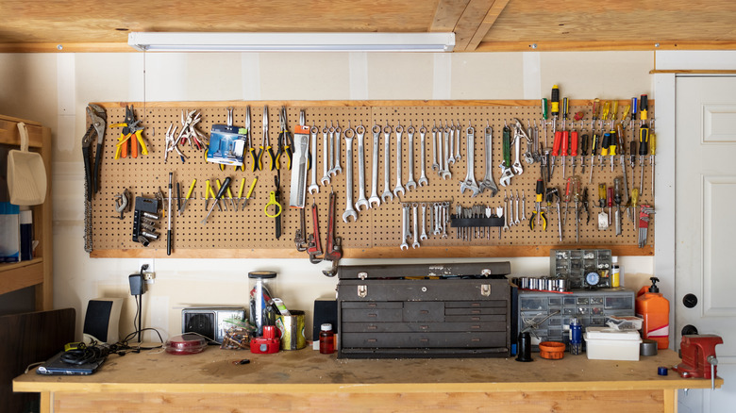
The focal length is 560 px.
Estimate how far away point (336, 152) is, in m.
2.570
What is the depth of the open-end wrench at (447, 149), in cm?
257.4
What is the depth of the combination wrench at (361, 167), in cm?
257.8
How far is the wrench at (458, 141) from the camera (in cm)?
257.6
